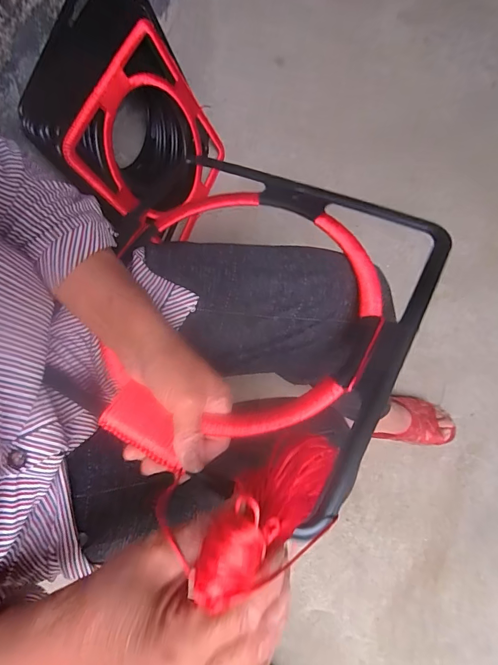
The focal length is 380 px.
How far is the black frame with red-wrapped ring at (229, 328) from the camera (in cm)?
37.2
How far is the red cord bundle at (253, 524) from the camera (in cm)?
25.1
